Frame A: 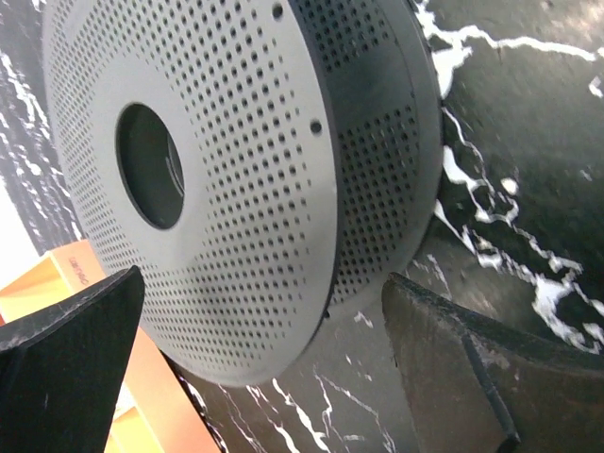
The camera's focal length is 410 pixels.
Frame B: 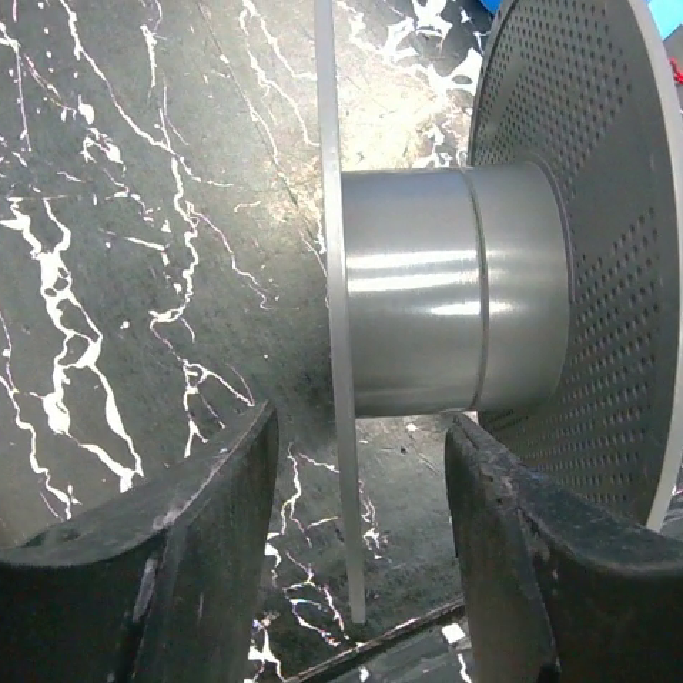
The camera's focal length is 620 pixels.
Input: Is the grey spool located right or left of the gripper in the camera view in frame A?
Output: Left
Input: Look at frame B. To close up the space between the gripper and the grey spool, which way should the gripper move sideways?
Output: Right
